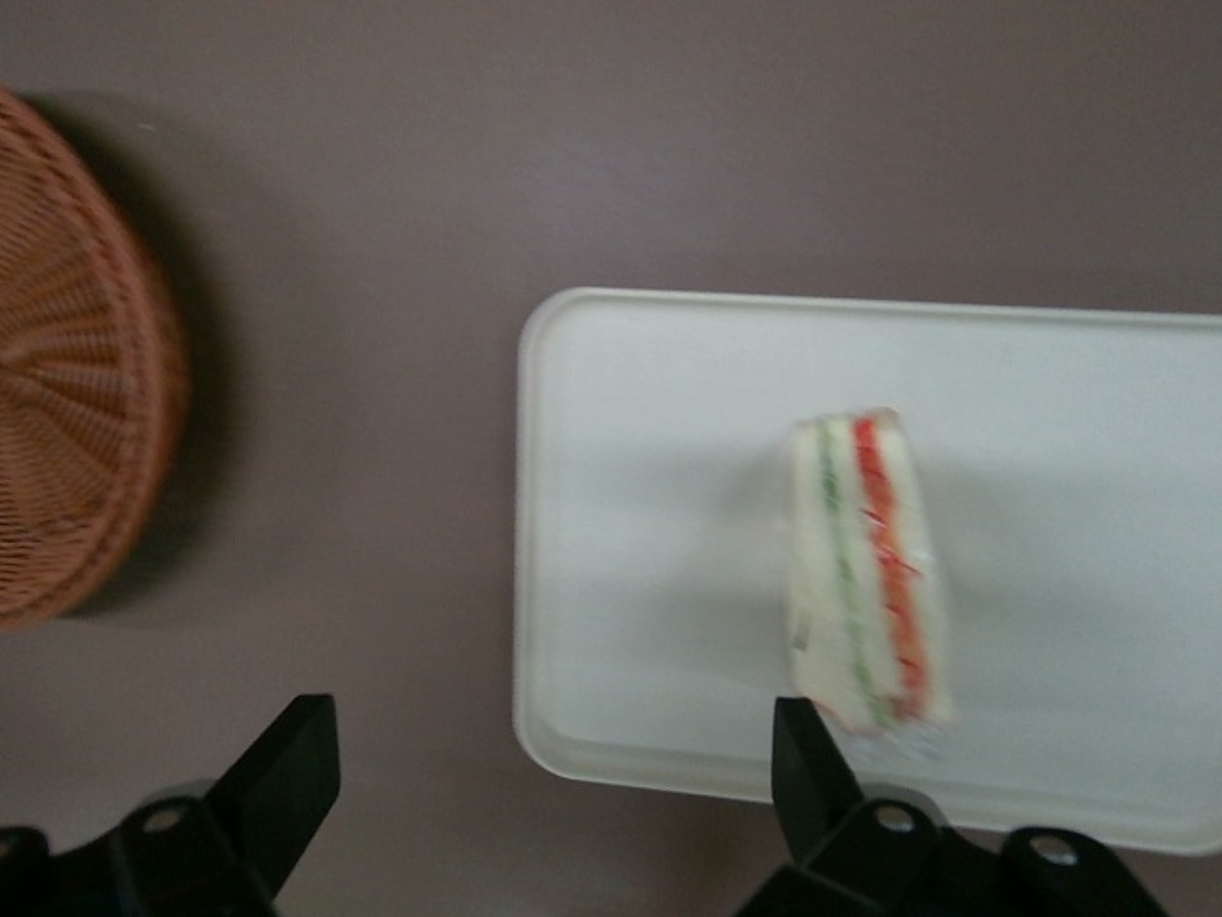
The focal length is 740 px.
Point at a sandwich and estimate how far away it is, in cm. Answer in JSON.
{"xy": [869, 570], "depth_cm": 33.6}
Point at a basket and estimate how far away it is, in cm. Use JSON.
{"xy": [77, 461], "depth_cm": 41.0}
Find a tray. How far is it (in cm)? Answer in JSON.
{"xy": [650, 575], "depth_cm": 39.2}
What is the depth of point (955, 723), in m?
0.385
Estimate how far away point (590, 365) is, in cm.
37.4
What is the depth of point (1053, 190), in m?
0.330
